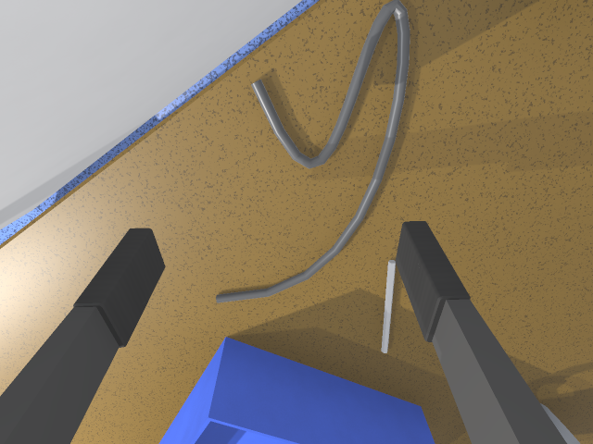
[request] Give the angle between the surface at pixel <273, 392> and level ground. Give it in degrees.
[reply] 90°
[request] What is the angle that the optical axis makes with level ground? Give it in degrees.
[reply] 62°
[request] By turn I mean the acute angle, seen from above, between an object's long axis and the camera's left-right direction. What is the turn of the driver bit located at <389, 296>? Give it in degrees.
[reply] 86°
